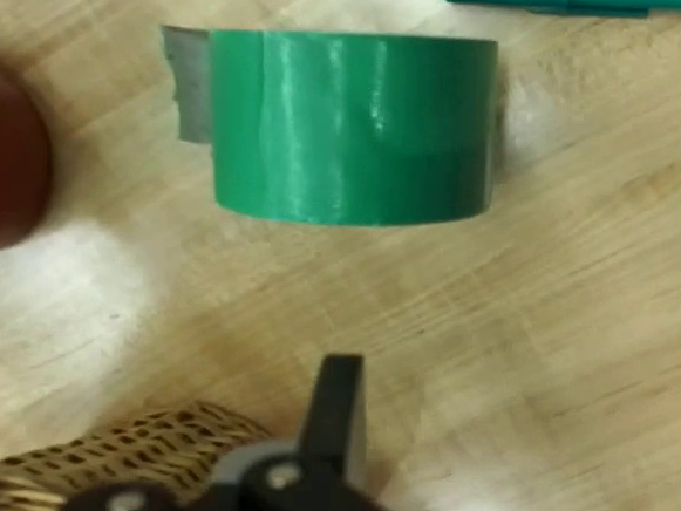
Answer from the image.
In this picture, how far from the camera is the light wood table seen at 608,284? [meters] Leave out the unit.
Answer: 0.294
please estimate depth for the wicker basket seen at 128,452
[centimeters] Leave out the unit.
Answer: 27.4
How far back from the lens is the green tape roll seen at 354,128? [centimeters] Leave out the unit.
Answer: 21.6
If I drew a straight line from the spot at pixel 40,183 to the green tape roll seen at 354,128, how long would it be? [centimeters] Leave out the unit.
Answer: 15.1
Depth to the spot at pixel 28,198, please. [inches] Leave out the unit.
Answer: 12.4
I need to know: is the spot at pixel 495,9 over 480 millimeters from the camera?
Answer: no
